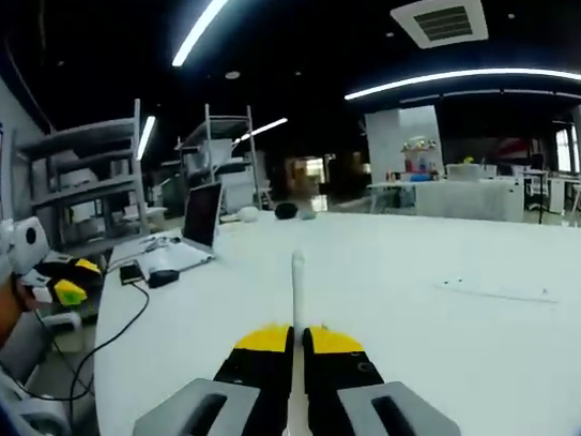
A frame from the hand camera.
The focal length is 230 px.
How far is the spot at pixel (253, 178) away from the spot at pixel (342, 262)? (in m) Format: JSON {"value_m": 2.37}
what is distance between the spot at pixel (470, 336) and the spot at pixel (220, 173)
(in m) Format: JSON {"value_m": 2.67}
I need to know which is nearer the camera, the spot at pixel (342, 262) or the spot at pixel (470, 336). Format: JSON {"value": "spot at pixel (470, 336)"}
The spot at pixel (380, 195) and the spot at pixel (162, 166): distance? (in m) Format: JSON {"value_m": 5.13}
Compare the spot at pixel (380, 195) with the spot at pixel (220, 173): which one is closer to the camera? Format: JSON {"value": "spot at pixel (220, 173)"}
